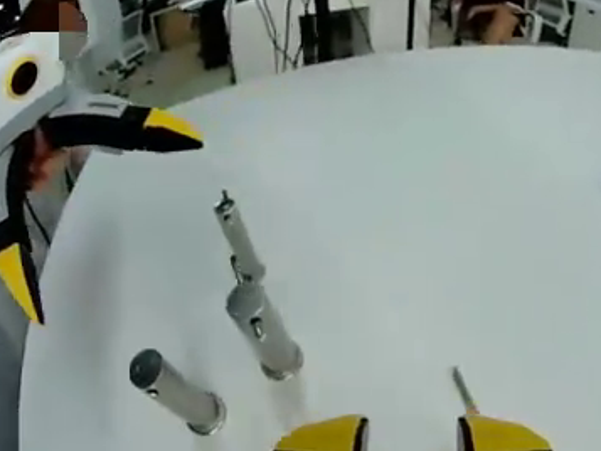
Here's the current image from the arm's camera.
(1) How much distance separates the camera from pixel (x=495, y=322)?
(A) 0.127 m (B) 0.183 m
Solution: (B) 0.183 m
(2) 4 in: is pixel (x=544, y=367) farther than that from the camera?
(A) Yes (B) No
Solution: (A) Yes
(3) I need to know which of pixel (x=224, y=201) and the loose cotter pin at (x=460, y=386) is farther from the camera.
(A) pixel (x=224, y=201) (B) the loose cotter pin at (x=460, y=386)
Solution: (A) pixel (x=224, y=201)
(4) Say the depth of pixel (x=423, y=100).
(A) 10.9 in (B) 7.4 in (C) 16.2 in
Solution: (C) 16.2 in
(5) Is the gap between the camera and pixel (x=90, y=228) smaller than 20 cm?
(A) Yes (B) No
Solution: (B) No
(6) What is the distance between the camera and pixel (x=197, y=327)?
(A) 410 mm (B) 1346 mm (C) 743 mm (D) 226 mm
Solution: (D) 226 mm
